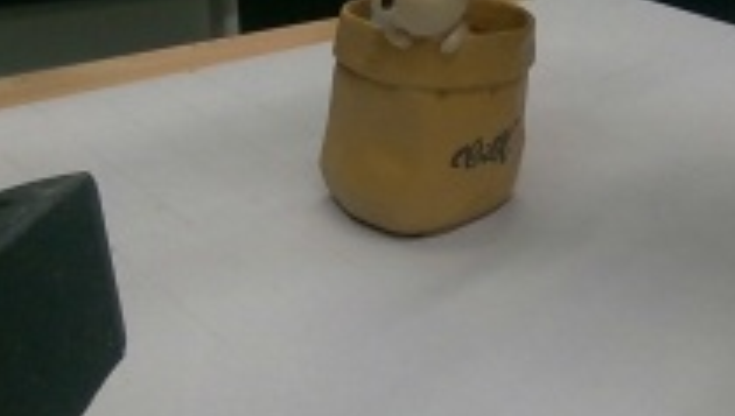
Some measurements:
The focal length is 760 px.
### At what distance from the camera does pixel (362, 183) appear? No need to be exact.
About 29 cm

### At what distance from the camera does pixel (201, 148) appear? No need to be exact.
About 37 cm

### At what distance from the camera does pixel (148, 393) appear? No need to be exact.
About 22 cm

